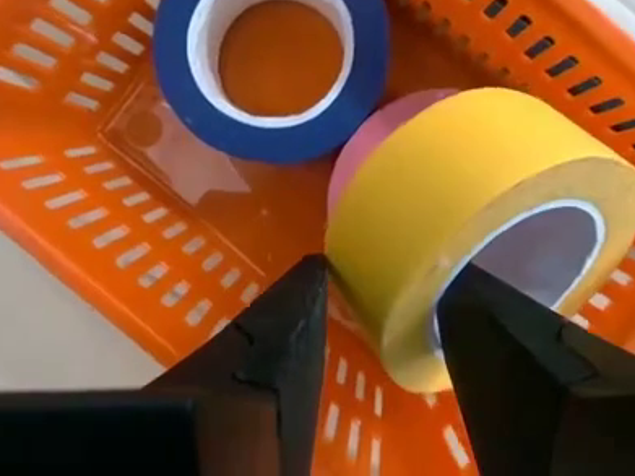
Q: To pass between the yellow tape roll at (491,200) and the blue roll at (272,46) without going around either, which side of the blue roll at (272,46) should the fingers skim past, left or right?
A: right
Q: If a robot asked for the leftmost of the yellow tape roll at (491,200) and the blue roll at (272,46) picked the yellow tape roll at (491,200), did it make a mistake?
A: yes
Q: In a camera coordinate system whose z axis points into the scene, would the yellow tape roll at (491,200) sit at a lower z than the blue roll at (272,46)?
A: yes
